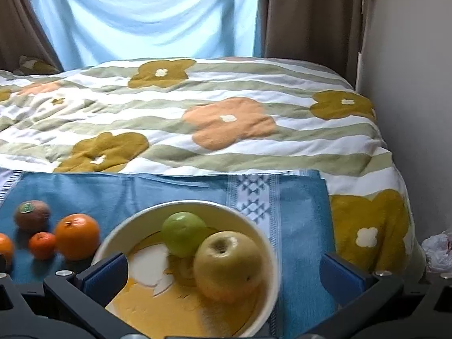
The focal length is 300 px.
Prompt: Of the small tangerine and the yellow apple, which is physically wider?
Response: yellow apple

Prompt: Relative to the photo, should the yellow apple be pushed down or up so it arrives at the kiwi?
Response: up

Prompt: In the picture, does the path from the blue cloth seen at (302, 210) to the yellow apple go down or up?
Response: down

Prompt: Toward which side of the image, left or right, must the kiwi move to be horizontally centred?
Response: right

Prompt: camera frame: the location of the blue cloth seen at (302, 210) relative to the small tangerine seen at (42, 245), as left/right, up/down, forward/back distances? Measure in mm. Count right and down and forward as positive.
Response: 344, -45, 54

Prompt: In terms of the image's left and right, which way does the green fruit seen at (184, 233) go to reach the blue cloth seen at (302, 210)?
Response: right

